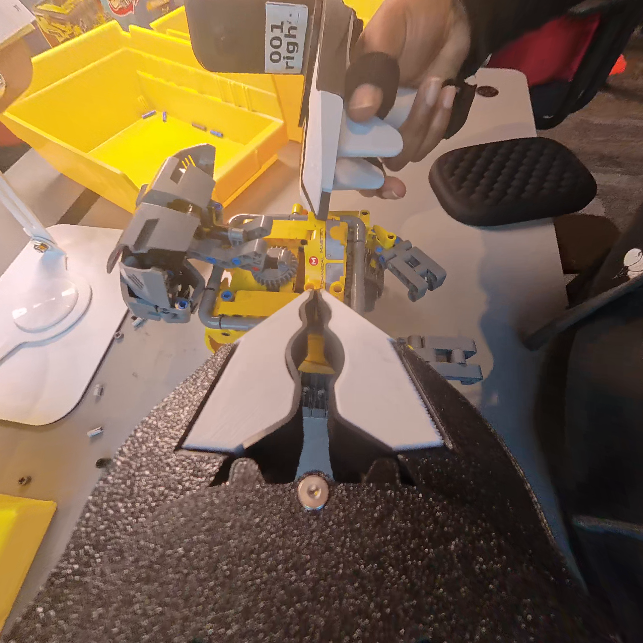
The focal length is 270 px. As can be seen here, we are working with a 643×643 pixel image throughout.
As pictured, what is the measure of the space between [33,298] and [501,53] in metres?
1.173

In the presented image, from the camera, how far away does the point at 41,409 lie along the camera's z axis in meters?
0.245

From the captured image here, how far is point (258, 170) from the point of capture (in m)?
0.346

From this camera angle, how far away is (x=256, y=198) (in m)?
0.358

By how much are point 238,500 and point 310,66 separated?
0.232m

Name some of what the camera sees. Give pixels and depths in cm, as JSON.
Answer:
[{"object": "black padded armrest", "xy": [512, 181], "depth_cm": 32.2}, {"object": "pale table", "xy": [469, 278], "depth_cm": 28.9}]

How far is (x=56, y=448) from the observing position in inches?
9.14

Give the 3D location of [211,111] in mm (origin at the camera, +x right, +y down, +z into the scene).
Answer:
(-160, -305, 391)

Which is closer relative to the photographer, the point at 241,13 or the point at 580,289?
the point at 241,13

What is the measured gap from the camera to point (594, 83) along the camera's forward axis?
0.820 meters

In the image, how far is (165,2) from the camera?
449mm

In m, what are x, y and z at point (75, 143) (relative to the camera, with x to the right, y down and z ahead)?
(-0.357, -0.259, 0.391)

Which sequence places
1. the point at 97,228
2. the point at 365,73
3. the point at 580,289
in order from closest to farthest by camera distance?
the point at 365,73 → the point at 580,289 → the point at 97,228

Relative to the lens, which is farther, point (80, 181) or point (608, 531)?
point (80, 181)

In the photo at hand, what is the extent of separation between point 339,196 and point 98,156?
37.1 cm

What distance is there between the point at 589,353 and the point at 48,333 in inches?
19.01

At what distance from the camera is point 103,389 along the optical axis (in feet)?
0.832

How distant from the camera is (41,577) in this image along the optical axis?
19.5 cm
